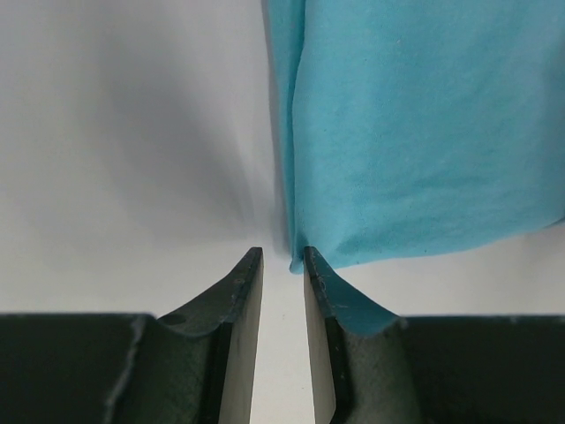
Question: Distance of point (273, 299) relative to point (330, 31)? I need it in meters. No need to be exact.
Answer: approximately 0.13 m

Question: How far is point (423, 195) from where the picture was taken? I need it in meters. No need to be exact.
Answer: approximately 0.16 m

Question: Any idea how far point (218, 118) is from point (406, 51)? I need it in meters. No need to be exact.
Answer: approximately 0.08 m

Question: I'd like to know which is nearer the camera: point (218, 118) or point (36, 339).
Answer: point (36, 339)

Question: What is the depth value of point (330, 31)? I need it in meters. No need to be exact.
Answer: approximately 0.12 m

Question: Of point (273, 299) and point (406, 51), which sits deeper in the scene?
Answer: point (273, 299)

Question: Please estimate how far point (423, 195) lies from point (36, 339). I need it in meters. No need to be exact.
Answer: approximately 0.16 m

